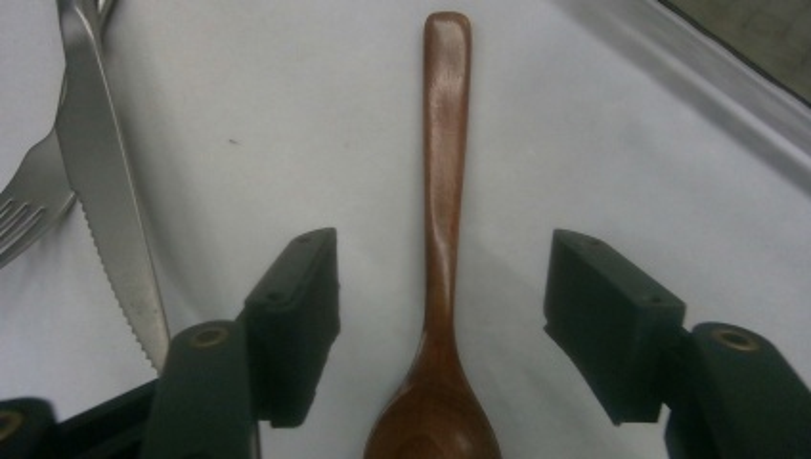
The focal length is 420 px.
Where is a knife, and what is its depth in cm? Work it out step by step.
Location: (88, 131)
Endpoints: (77, 192), (133, 180)
Span in the image = sqrt((133 - 77)^2 + (192 - 180)^2) = 57 px
True span ≈ 1.8 cm
Depth = focal length * true span / span in the image = 420 * 1.8 / 57 = 13.3 cm
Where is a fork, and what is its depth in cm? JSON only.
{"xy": [37, 196], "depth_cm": 14.1}
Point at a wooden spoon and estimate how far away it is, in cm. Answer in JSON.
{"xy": [431, 425], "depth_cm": 11.8}
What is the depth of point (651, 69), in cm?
13.9
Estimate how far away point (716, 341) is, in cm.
6.2
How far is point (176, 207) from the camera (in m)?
0.143
